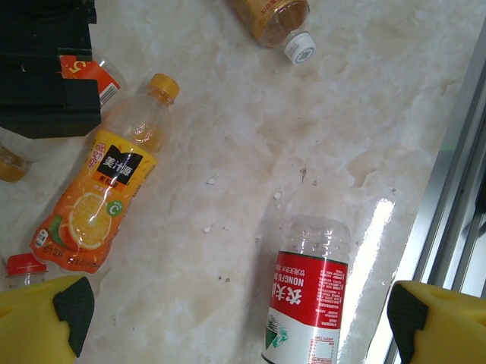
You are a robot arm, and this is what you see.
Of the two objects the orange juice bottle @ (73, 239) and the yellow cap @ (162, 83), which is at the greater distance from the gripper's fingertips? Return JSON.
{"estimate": "yellow cap"}
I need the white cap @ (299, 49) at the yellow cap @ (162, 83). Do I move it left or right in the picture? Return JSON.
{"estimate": "left"}
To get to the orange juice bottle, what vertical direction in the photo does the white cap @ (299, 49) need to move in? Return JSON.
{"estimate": "down"}
